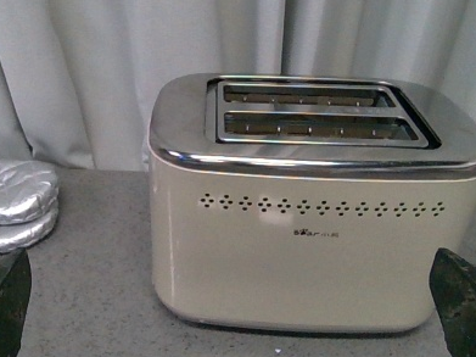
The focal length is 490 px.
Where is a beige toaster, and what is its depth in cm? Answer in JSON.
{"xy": [309, 197], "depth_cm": 33.1}
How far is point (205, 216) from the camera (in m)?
0.349
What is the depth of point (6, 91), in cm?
58.1
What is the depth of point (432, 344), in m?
0.410
